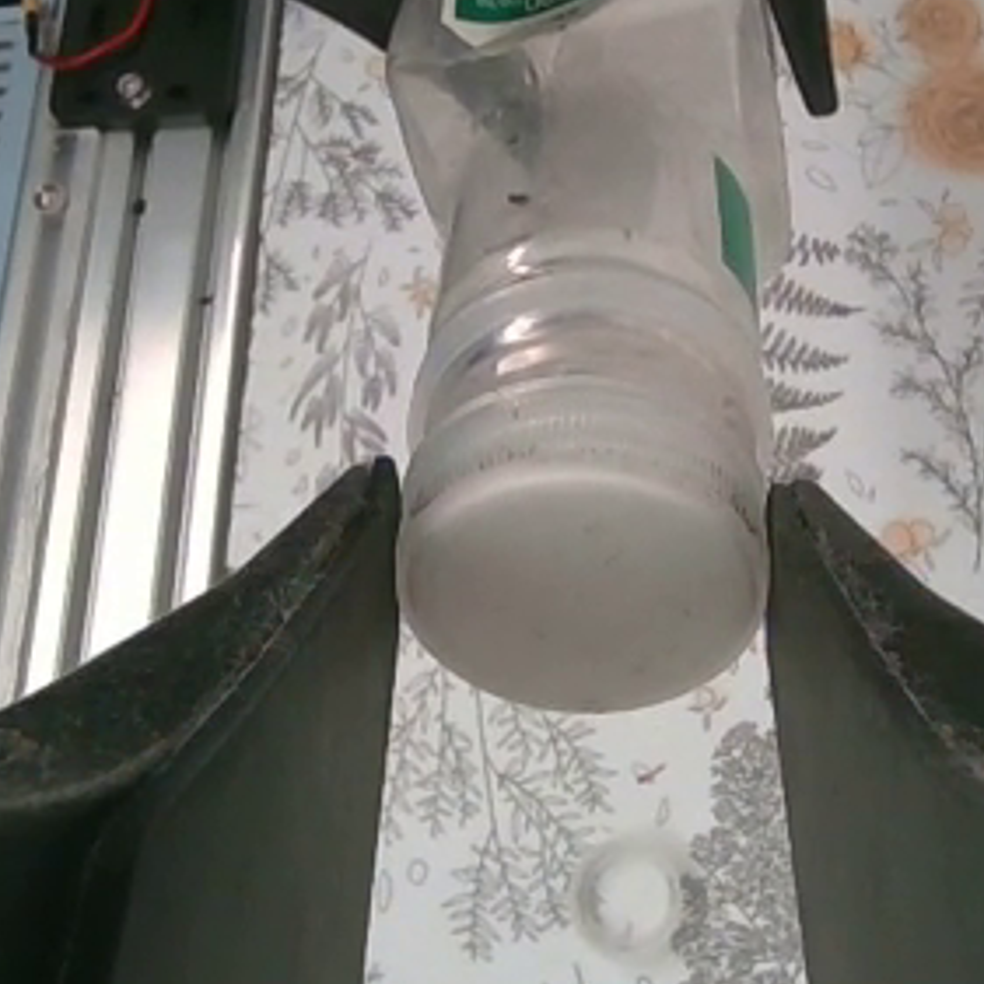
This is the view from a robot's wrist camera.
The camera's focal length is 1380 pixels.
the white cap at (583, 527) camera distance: 13.3 centimetres
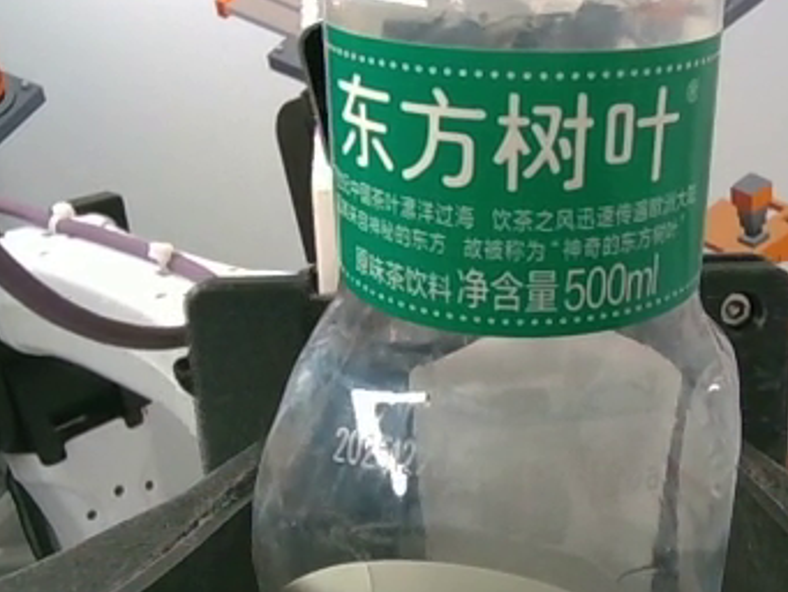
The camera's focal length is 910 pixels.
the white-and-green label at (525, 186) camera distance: 8.8 centimetres
